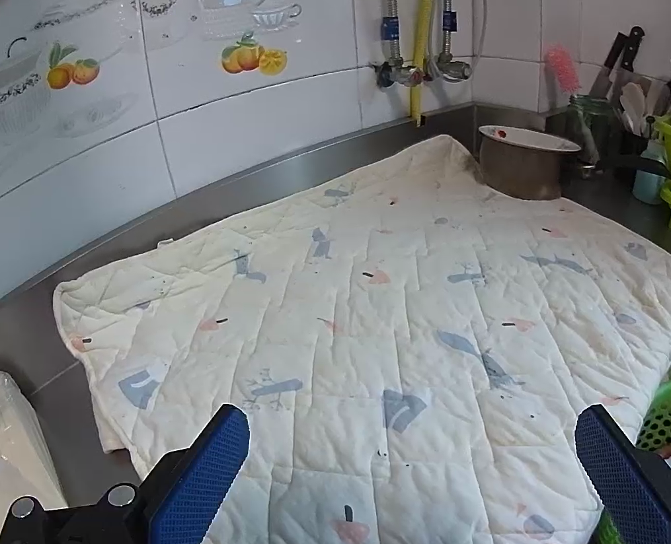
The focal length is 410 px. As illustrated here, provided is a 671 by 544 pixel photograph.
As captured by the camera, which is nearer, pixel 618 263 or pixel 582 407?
pixel 582 407

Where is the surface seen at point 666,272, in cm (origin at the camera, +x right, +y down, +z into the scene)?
(42.6, -0.6, 40.3)

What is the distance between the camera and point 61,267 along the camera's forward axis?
1.325 feet

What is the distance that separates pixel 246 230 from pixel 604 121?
689 mm

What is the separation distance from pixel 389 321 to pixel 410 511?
0.206 metres

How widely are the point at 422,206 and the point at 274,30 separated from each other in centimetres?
35.4

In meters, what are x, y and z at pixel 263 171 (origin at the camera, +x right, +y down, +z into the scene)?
(-0.102, -0.137, 0.545)

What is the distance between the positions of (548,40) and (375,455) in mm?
781

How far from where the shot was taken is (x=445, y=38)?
0.634 metres

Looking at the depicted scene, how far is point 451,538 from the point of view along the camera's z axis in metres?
0.219

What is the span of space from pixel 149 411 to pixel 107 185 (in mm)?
267

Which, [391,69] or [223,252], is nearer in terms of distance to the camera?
[223,252]

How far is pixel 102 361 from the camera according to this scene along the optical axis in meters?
0.404

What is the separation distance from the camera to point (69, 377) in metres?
0.417

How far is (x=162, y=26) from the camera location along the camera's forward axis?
393 millimetres

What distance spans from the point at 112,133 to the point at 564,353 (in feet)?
1.787

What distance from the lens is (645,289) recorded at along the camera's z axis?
372 millimetres

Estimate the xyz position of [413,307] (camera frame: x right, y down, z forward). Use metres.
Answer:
(0.083, 0.038, 0.428)

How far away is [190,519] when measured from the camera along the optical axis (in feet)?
0.254

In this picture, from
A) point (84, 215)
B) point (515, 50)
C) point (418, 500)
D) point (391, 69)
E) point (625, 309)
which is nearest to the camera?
point (418, 500)

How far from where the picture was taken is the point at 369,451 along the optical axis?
0.953 feet

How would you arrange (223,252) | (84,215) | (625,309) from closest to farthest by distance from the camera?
(625,309) → (84,215) → (223,252)

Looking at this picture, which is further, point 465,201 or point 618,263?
point 465,201
